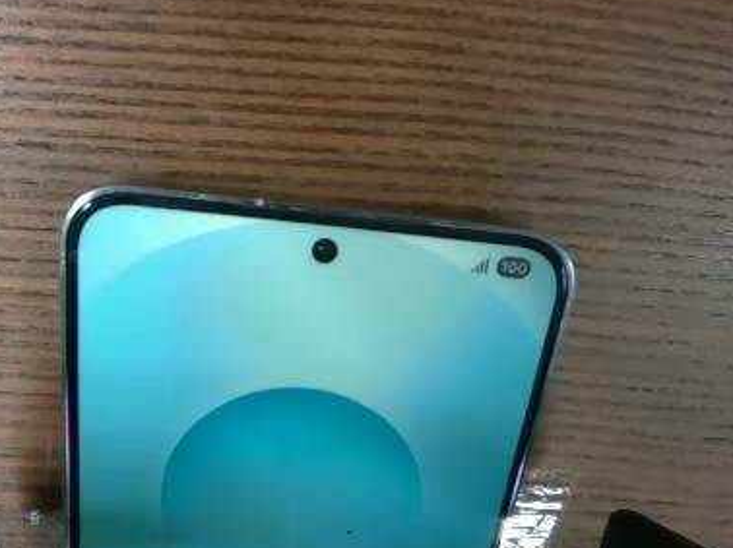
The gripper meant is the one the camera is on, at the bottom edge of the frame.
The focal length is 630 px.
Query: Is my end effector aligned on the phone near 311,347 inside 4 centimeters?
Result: yes
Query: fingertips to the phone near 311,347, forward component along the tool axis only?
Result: roughly 0.4 inches
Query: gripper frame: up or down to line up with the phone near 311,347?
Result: up
